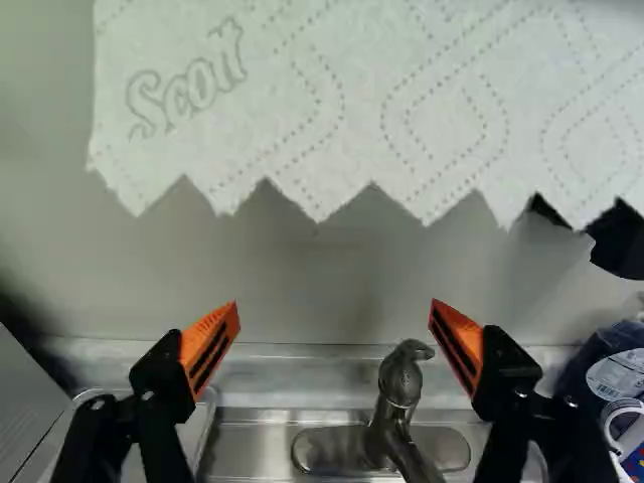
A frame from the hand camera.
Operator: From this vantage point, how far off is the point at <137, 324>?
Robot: 37.0cm
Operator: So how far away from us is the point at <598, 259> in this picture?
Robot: 21.6cm
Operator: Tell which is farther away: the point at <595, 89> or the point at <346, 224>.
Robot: the point at <346, 224>
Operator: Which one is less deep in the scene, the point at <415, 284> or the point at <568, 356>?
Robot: the point at <415, 284>
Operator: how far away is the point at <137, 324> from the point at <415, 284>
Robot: 42.2cm
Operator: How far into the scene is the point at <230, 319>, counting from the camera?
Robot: 17.2cm
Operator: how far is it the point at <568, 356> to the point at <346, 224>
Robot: 44.8cm
